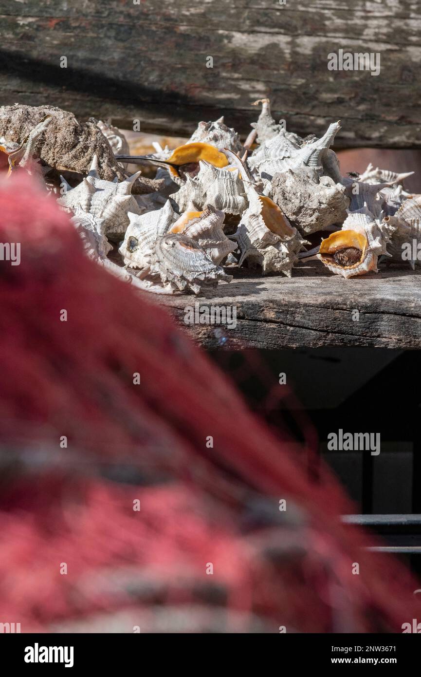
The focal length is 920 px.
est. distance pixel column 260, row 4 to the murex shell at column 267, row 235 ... 33.9 cm
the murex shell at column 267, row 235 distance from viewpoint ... 60.7 cm
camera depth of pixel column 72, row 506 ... 44.2 cm
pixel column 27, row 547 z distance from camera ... 42.7 cm
